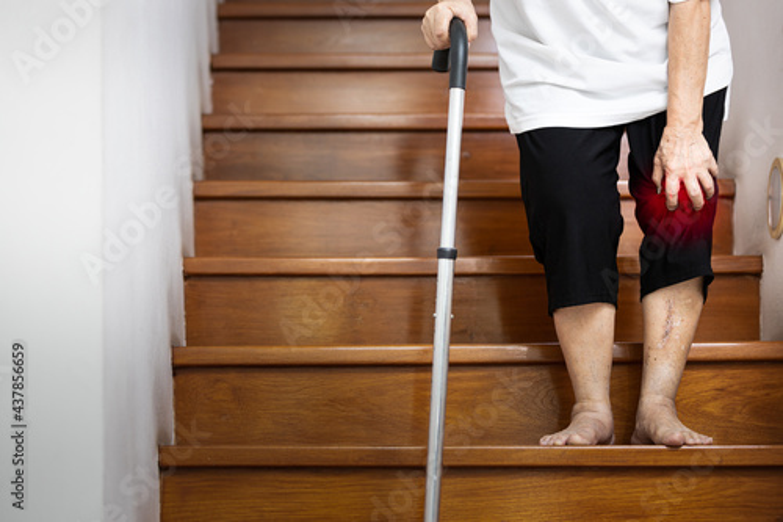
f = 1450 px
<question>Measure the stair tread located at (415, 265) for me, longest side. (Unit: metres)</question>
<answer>1.12</answer>
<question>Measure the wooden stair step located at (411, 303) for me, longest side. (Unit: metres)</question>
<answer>1.12</answer>
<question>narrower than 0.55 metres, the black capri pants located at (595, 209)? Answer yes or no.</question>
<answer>yes</answer>
